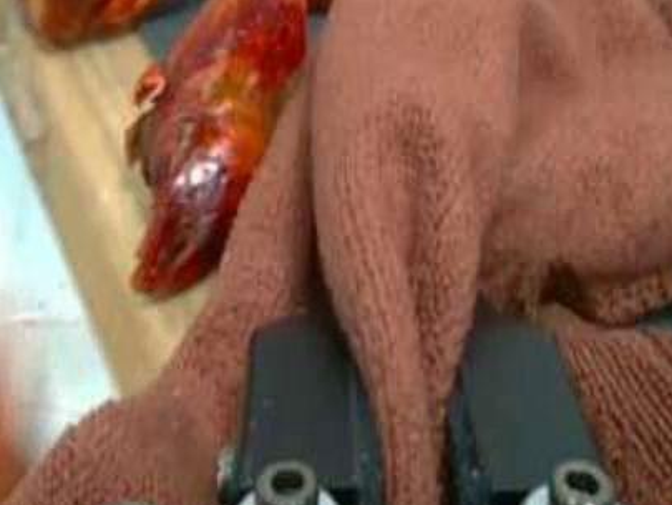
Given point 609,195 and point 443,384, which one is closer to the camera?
point 443,384

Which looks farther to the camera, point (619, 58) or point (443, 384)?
point (619, 58)

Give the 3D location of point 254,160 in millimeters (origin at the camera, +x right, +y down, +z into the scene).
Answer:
(-15, -12, 147)

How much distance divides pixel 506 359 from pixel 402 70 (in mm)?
36

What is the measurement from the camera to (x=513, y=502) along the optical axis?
8.8cm

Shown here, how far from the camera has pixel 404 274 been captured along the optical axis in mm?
108

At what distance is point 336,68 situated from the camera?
0.126 m

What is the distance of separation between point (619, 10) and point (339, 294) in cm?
9.2

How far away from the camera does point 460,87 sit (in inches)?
4.86

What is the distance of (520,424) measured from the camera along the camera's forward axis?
97mm

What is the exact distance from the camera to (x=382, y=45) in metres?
0.127

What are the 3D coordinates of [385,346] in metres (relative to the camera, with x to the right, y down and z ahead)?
(0.006, 0.009, 0.102)

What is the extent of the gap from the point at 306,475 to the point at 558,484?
0.027 meters

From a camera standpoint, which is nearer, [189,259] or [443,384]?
[443,384]

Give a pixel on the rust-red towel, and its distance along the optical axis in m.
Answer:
(548,113), 0.149 m

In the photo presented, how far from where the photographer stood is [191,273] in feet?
0.481

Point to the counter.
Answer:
(20,47)

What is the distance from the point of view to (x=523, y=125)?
14.3 centimetres

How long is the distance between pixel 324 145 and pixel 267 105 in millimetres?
38
